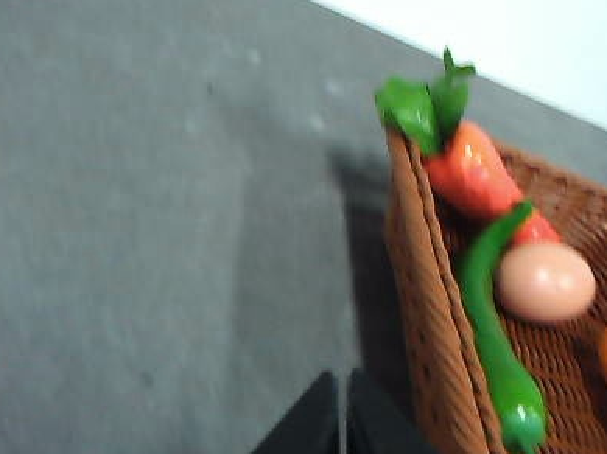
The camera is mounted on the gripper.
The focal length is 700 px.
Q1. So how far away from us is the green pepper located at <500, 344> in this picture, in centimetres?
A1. Around 29.6 cm.

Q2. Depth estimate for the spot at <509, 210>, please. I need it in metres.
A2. 0.386 m or so.

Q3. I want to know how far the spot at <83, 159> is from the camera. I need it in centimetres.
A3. It's 34.9 cm away.

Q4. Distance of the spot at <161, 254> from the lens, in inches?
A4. About 12.6 in.

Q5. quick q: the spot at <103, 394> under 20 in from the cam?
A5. Yes.

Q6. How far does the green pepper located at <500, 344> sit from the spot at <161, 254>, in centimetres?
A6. That's roughly 15.3 cm.

